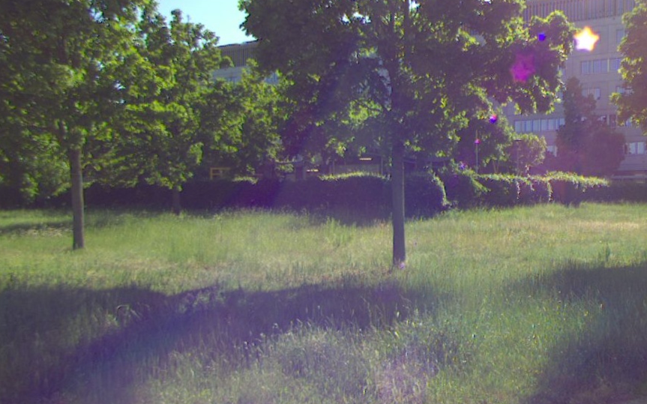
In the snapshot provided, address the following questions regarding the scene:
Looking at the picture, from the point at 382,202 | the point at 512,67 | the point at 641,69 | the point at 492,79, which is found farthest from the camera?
the point at 382,202

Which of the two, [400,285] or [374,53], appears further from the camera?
[374,53]

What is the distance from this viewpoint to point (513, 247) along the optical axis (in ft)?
64.0

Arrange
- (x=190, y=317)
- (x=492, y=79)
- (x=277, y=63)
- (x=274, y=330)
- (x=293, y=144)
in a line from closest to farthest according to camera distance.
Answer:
(x=274, y=330) → (x=190, y=317) → (x=277, y=63) → (x=492, y=79) → (x=293, y=144)

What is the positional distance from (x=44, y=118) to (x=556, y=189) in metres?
39.3

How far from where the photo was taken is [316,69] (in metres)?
12.8

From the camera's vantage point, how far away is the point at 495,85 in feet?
51.6

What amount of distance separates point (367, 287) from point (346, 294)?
0.38m

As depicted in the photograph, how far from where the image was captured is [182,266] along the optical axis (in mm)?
14747

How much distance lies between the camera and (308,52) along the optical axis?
12.8 metres

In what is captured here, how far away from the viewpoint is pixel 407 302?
27.5 ft

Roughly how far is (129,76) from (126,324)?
39.1ft

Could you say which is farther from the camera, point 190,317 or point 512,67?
point 512,67

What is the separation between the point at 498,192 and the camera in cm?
4087

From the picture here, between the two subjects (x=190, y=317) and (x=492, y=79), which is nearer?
(x=190, y=317)

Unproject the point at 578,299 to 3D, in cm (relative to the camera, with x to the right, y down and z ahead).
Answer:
(281, 104, 790)

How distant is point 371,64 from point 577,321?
314 inches

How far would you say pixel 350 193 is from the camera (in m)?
38.9

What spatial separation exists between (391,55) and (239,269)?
4991mm

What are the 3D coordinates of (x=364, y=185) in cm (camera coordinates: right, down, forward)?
(218, -82, 3834)

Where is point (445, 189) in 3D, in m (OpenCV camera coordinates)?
(6.60, -0.66, 39.45)

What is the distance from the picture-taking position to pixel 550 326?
7221 millimetres

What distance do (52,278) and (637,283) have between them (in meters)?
8.32
